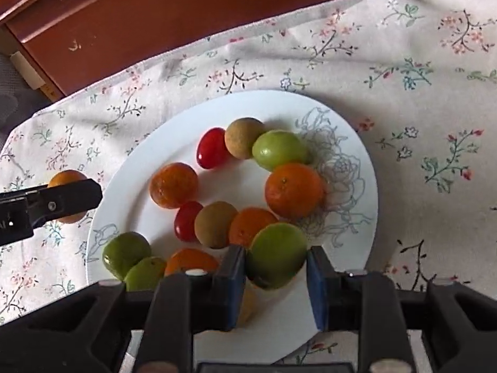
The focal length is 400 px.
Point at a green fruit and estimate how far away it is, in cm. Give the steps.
Pixel: (277, 249)
Opposite edges: (260, 287), (291, 224)
Size in pixels = sqrt((291 - 260)^2 + (287 - 224)^2) = 70 px
Real size: about 2.5 cm
Depth = focal length * real size / size in pixels = 400 * 2.5 / 70 = 14.3 cm
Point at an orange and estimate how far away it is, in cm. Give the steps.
Pixel: (292, 187)
Opposite edges: (273, 211), (314, 170)
Size in pixels = sqrt((314 - 273)^2 + (211 - 170)^2) = 58 px
Real size: about 3.3 cm
Depth = focal length * real size / size in pixels = 400 * 3.3 / 58 = 22.8 cm
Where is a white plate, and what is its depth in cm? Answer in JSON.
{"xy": [283, 324], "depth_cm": 19.2}
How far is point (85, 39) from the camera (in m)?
0.35
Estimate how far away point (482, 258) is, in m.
0.18
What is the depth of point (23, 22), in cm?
32.8
